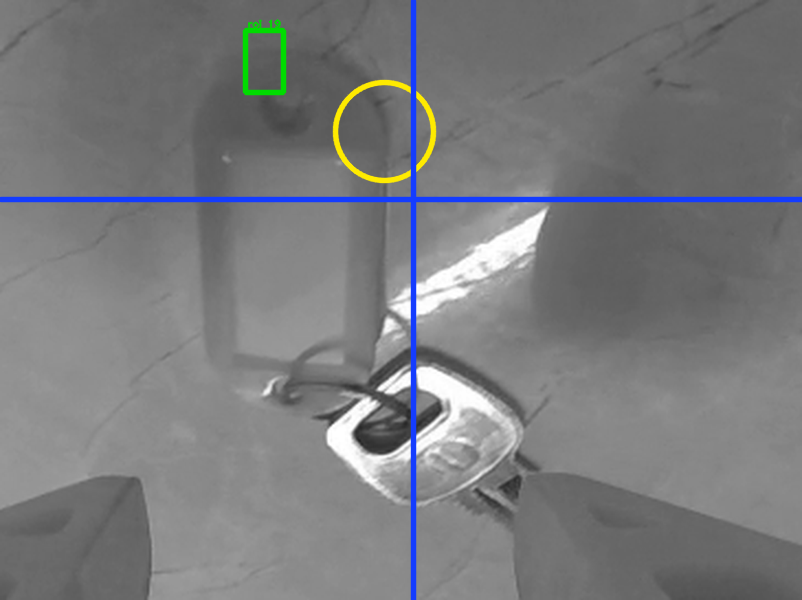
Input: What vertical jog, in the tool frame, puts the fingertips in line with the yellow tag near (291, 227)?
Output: up by 22 millimetres
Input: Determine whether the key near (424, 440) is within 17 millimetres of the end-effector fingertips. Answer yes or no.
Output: no
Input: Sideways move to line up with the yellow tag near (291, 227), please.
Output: left by 4 millimetres
